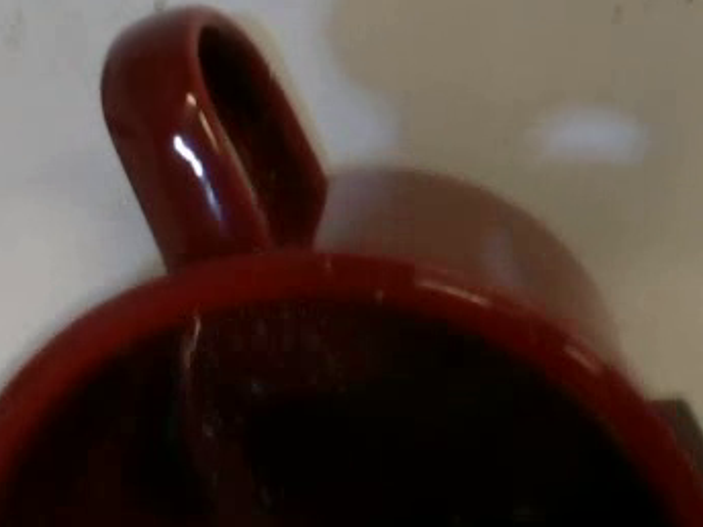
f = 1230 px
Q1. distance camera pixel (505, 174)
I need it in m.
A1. It's about 0.225 m away.

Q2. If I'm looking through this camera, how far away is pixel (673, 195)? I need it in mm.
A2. 220 mm or so.

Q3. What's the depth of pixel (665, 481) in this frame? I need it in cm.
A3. About 12.9 cm from the camera.

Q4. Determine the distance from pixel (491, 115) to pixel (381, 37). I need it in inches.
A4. Roughly 1.0 in.

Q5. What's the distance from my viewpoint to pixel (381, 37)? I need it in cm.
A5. Roughly 22.5 cm from the viewpoint.

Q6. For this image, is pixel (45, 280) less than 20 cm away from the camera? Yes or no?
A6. no

